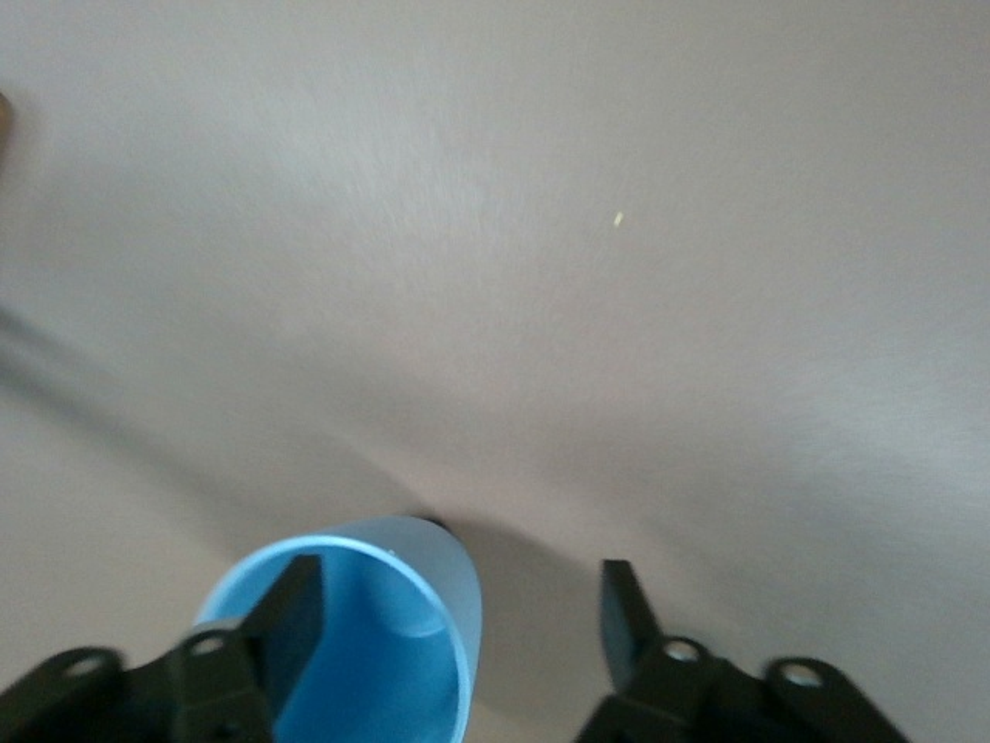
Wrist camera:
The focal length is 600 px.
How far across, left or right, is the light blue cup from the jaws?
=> left 3.3 centimeters
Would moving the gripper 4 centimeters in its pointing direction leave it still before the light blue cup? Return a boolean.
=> true
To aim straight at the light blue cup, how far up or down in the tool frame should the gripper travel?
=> down 6.1 centimeters
